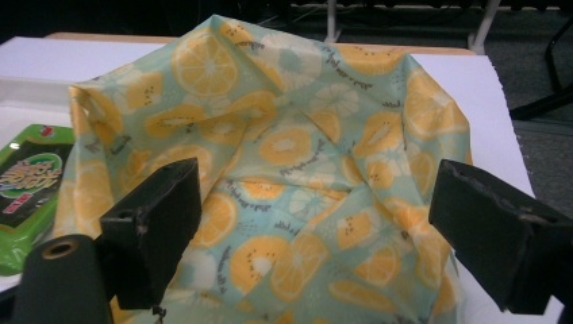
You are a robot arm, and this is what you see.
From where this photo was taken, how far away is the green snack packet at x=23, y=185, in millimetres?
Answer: 257 millimetres
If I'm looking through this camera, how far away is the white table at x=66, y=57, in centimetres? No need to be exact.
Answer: 47 centimetres
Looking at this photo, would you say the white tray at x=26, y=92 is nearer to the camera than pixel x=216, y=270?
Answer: nope
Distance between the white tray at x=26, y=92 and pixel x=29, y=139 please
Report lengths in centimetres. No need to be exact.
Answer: 12 centimetres
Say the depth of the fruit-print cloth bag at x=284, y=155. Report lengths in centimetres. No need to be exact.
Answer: 25 centimetres
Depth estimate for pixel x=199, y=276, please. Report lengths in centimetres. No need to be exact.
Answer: 21 centimetres
